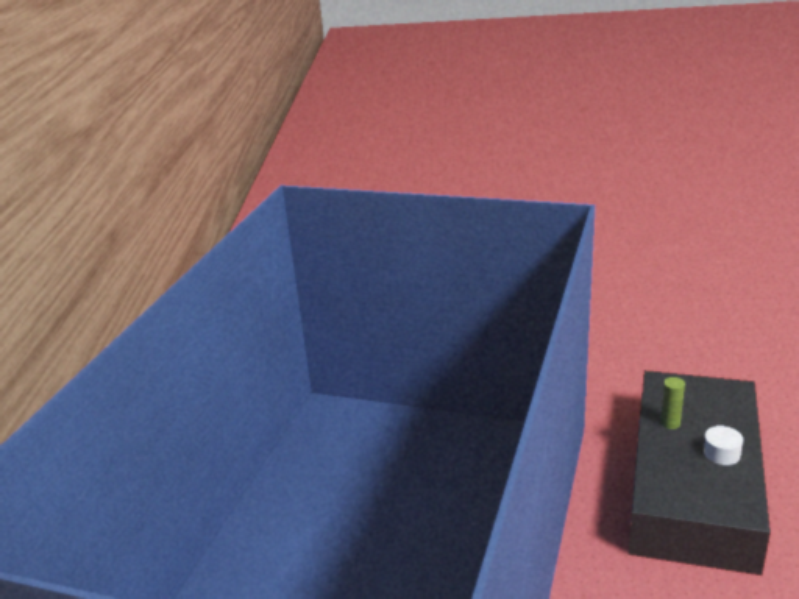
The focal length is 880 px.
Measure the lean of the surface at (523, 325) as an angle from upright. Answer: 0 deg.
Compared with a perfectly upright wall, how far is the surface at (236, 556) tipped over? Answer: 90 deg.
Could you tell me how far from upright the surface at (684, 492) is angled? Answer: 90 deg.
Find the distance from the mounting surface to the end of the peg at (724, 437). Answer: 1.1cm.
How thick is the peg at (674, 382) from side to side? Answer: 1.1cm.
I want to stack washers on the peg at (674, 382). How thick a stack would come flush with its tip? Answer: 2.8cm.
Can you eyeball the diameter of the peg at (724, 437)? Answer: 1.8cm.
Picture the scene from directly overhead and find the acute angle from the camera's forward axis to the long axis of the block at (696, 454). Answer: 18 deg.
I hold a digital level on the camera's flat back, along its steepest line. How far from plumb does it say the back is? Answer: 30 deg.
